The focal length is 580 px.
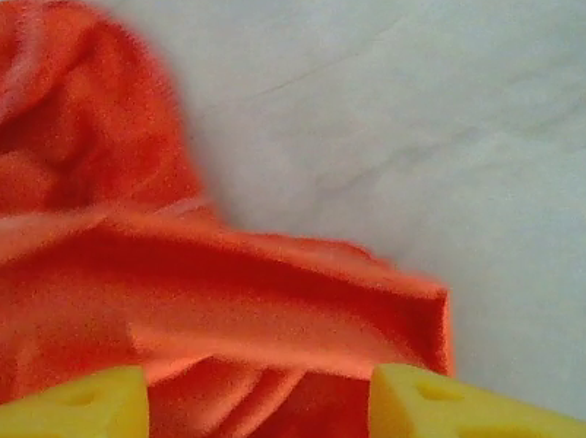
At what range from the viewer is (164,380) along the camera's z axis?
0.167m

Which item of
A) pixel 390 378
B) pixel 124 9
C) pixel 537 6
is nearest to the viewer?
pixel 390 378

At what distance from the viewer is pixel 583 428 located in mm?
73

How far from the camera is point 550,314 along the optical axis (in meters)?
0.178

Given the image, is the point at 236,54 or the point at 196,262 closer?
the point at 196,262

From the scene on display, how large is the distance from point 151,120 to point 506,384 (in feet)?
0.460

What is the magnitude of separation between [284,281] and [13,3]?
146 millimetres

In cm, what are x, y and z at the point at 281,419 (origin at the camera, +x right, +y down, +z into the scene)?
(-0.4, 6.0, 17.7)

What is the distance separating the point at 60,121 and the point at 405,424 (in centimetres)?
16.5

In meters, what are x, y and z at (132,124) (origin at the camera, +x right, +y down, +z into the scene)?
(-0.056, -0.033, 0.193)

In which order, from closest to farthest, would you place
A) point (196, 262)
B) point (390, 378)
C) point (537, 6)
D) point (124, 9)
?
point (390, 378), point (196, 262), point (537, 6), point (124, 9)

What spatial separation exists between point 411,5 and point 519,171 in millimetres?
65

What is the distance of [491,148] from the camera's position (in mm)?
184

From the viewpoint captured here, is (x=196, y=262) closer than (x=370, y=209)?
Yes

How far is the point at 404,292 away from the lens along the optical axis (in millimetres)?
170

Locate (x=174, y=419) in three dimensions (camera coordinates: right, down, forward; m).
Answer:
(-0.034, 0.058, 0.168)

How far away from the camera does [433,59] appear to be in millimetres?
189

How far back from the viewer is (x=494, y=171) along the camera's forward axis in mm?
183

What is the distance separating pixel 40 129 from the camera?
197mm

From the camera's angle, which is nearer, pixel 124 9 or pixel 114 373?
pixel 114 373

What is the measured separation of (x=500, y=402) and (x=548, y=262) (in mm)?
112

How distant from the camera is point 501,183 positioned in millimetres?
183

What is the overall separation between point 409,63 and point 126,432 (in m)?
0.150
